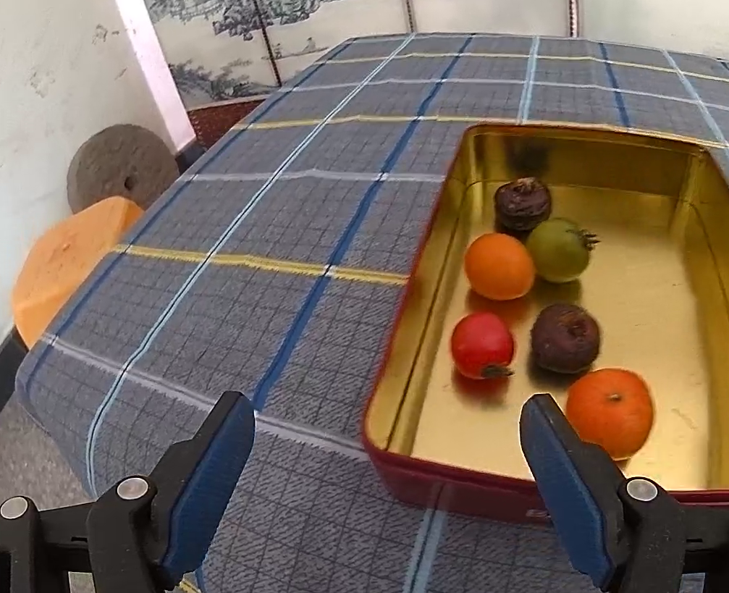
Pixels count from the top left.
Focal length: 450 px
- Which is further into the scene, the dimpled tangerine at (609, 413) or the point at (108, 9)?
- the point at (108, 9)
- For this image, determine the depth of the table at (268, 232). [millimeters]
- 327mm
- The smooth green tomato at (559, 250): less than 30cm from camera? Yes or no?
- yes
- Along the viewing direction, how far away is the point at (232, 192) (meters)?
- 0.384m
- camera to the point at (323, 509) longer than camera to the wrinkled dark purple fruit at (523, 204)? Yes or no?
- no
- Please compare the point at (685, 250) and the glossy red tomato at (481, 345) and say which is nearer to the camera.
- the glossy red tomato at (481, 345)
